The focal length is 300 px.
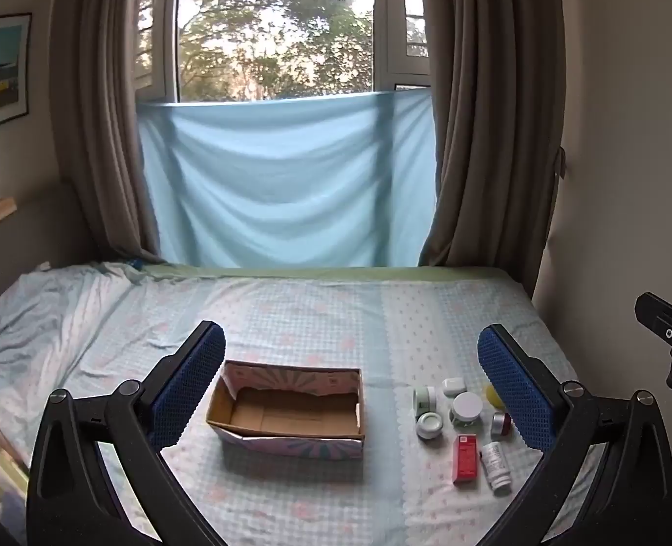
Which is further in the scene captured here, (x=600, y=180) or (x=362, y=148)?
(x=362, y=148)

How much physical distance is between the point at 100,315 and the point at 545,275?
1.590 metres

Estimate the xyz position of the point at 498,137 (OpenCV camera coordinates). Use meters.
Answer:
(0.534, -0.437, 0.813)

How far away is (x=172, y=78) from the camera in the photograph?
911 mm

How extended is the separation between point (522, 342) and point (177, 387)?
3.059 ft

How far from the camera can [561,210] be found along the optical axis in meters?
0.793

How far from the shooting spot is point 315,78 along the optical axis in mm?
953

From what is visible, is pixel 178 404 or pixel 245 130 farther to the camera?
pixel 245 130

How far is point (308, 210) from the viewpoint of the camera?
47.77 inches

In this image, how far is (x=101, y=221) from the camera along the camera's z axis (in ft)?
3.230

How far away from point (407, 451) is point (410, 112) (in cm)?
107.4

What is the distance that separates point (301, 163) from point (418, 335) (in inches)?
29.92

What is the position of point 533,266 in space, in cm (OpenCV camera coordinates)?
(75.2, -0.6, 97.5)

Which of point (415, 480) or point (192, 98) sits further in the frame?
point (192, 98)

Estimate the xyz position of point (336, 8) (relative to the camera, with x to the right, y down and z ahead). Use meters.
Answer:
(-0.013, -0.966, 0.789)

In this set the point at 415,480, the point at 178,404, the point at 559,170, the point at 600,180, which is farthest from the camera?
the point at 559,170

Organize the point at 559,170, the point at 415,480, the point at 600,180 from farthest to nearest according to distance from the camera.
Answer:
1. the point at 559,170
2. the point at 600,180
3. the point at 415,480

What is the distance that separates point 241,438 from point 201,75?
4.073ft

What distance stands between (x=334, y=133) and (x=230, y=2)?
72.6 centimetres

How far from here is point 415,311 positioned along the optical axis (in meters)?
0.907

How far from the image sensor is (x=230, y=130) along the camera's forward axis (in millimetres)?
1033

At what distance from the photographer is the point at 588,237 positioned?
668 millimetres

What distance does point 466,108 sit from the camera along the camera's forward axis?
0.741 m
